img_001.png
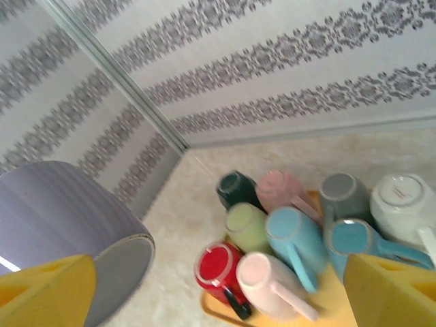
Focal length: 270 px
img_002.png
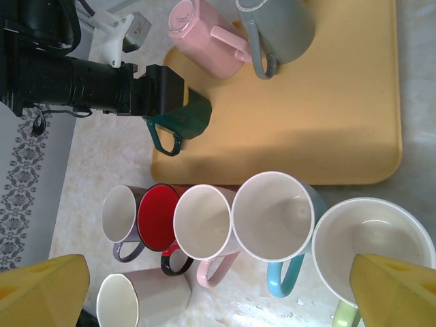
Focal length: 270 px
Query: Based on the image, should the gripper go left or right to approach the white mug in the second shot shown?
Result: left
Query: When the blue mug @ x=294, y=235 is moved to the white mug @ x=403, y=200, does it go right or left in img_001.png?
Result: right
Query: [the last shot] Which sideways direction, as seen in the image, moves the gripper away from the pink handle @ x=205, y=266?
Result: right
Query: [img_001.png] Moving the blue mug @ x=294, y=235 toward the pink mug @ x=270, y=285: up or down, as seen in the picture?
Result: down
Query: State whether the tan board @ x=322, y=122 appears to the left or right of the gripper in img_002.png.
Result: right
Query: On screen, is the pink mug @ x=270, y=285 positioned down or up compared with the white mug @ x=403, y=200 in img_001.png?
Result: down
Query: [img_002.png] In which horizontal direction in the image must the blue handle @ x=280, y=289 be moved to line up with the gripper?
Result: left
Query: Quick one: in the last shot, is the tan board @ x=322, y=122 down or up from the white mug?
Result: up
